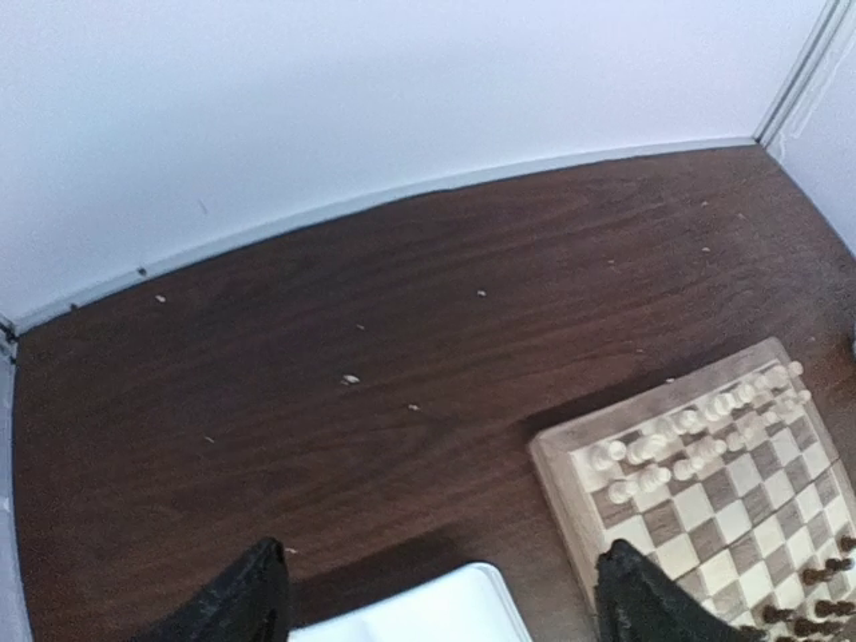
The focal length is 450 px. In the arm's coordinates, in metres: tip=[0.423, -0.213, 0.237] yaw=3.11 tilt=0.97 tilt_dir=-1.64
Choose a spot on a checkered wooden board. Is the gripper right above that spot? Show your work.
Checkered wooden board: at (736, 531)
Spot straight below the gripper: (425, 576)
Offset right in the image: about 0.241 m
Offset up in the image: about 0.013 m
Image right, in the arm's axes = (cos(yaw), sin(yaw)) = (cos(3.11), sin(3.11)) = (-1.000, 0.032)
Image up, in the arm's axes = (-sin(yaw), cos(yaw)) = (-0.032, -1.000)
Move = offset right * image right + offset up * image up = 0.241 * (-1.000, 0.032) + 0.013 * (-0.032, -1.000) = (-0.241, -0.005) m
Target = tip + move = (0.423, -0.213) + (-0.241, -0.005) = (0.182, -0.218) m
Distance to move = sqrt((-0.241)^2 + (-0.005)^2) = 0.241 m
Lined up (within 0.02 m)? 0.241 >= 0.02, so no
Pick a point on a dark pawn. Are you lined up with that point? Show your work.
Dark pawn: at (771, 614)
Spot straight below the gripper: (425, 576)
Offset right in the image: about 0.268 m
Offset up in the image: about -0.063 m
Image right, in the arm's axes = (cos(yaw), sin(yaw)) = (cos(3.11), sin(3.11)) = (-1.000, 0.032)
Image up, in the arm's axes = (-sin(yaw), cos(yaw)) = (-0.032, -1.000)
Move = offset right * image right + offset up * image up = 0.268 * (-1.000, 0.032) + (-0.063) * (-0.032, -1.000) = (-0.266, 0.072) m
Target = tip + move = (0.423, -0.213) + (-0.266, 0.072) = (0.157, -0.141) m
Distance to move = sqrt((-0.266)^2 + 0.072^2) = 0.276 m
Lined up (within 0.02 m)? 0.276 >= 0.02, so no
